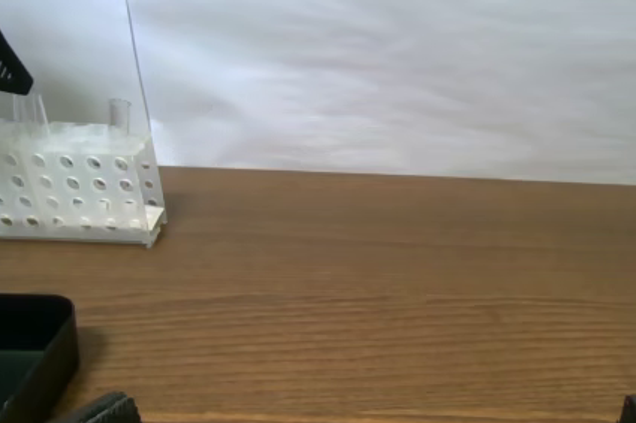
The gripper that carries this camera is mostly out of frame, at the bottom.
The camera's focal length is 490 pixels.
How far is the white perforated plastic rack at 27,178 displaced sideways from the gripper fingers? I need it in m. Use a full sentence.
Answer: In the left-right direction, the white perforated plastic rack at 27,178 is displaced from the claw by 0.313 meters left.
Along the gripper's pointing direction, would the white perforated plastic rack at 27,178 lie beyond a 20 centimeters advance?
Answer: yes
